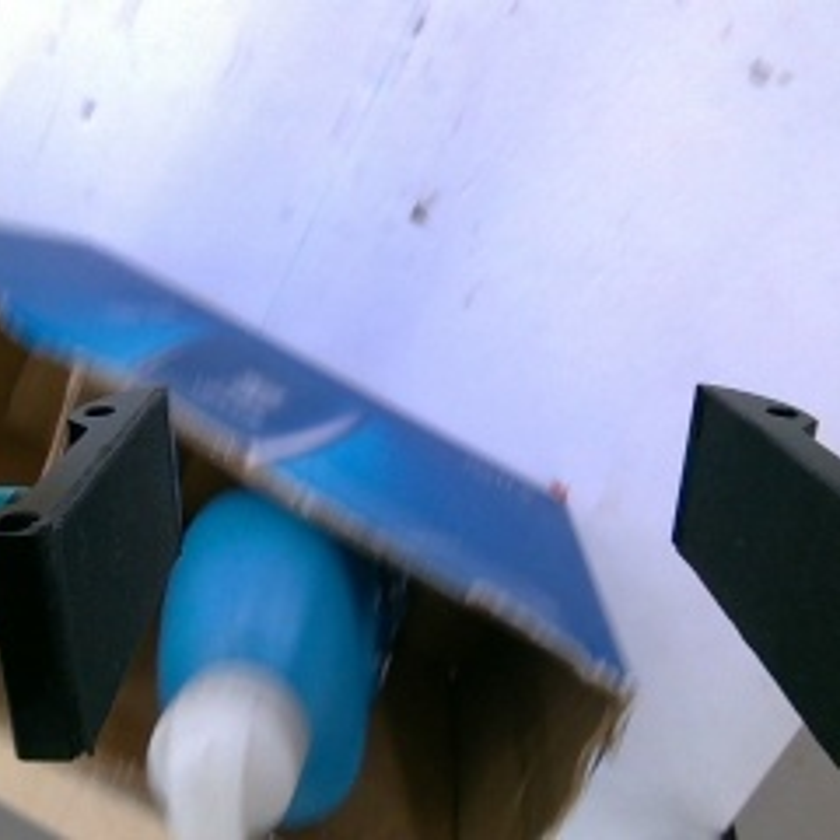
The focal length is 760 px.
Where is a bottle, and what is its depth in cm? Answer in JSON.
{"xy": [278, 607], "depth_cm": 16.9}
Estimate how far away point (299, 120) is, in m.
0.323
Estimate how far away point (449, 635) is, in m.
0.341
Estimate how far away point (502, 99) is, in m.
0.312
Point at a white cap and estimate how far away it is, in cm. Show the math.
Location: (225, 750)
Opposite edges: (148, 752), (306, 752)
Size in pixels = 306 - 148 = 158 px
Real size ≈ 3.1 cm
Distance = focal length * real size / size in pixels = 760 * 3.1 / 158 = 14.9 cm
